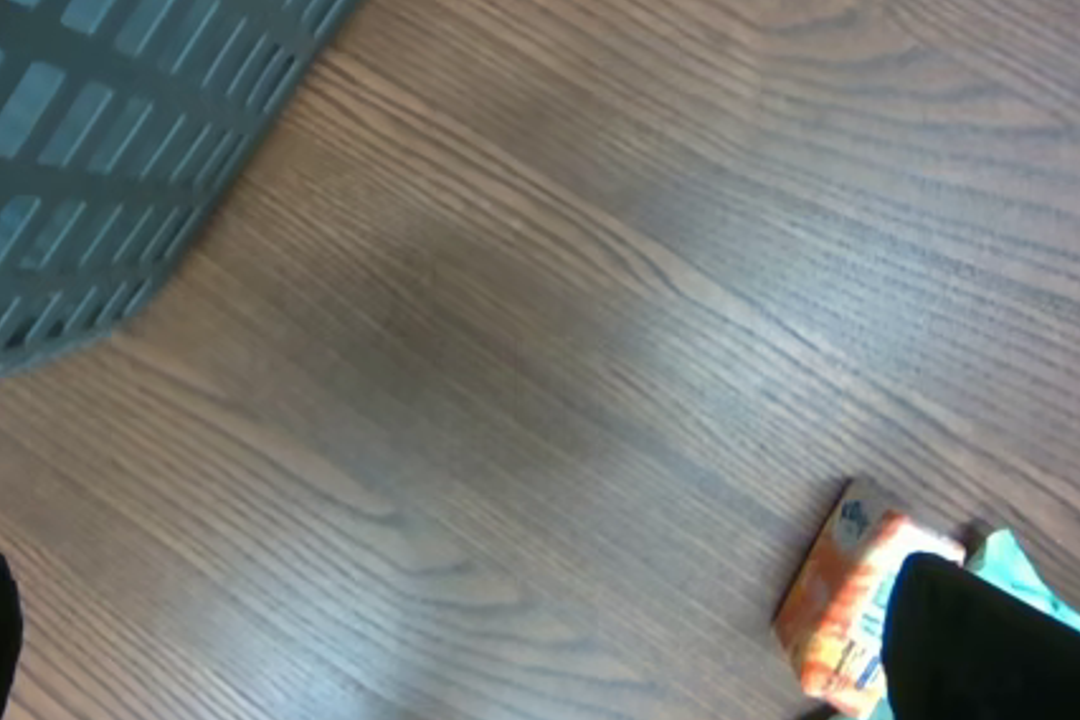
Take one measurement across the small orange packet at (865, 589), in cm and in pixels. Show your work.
Actual size ≈ 7.4 cm
Endpoints: (805, 693), (907, 518)
Apparent size = √((907 - 805)² + (693 - 518)²) = 203 px
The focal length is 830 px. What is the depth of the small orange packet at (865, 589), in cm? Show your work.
Depth = focal length × actual size / apparent size = 830 × 7.4 / 203 = 30.3 cm
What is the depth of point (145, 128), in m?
0.259
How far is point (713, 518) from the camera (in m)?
0.351
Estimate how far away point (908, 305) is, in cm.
33.4
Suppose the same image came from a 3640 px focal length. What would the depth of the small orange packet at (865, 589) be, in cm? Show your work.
Depth = focal length × actual size / apparent size = 3640 × 7.4 / 203 = 132.7 cm
